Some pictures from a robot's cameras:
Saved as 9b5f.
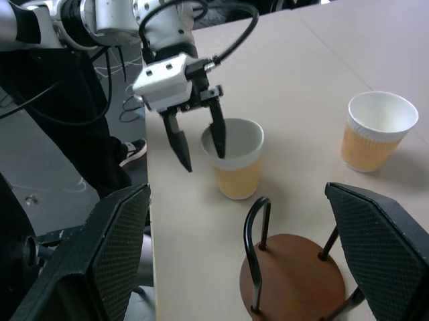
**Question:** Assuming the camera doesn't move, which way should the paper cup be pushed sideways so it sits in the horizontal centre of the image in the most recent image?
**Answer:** left

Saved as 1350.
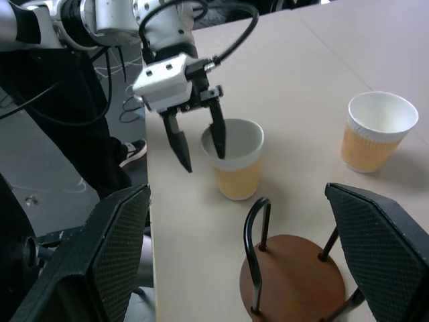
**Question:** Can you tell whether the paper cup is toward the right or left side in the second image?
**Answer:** right

